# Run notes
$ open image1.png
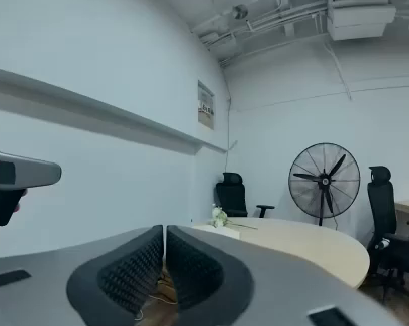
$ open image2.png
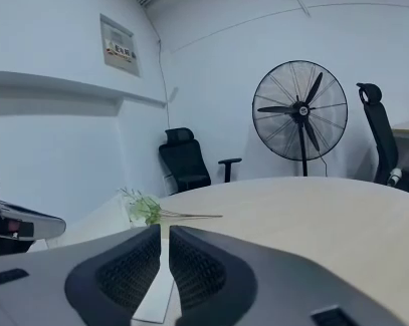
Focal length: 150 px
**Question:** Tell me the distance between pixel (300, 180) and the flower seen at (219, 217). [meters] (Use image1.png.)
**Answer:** About 1.27 meters apart.

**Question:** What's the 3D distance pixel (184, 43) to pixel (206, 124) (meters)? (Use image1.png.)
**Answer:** roughly 1.09 meters

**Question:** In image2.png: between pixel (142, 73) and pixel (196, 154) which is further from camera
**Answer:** Pixel (196, 154), I'd say.

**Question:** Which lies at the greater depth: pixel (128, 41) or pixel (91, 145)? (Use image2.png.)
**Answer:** Pixel (128, 41) is further.

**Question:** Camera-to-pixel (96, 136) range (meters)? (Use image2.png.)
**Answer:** Around 0.89 meters.

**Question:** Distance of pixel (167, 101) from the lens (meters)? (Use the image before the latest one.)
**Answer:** I'd estimate 1.25 meters.

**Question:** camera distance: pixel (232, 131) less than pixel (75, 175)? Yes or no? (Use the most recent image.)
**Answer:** no

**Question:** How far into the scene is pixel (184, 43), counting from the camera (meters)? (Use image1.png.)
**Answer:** The depth is 1.55 meters.

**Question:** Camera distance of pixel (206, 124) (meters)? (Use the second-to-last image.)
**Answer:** That's 1.95 meters.

